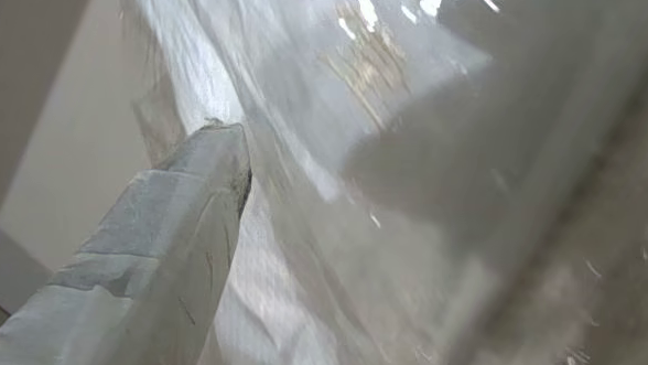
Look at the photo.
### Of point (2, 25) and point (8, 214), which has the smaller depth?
Point (2, 25)

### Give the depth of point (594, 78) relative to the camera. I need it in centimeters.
About 17.2 cm

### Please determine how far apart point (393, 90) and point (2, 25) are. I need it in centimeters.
About 16.3 cm

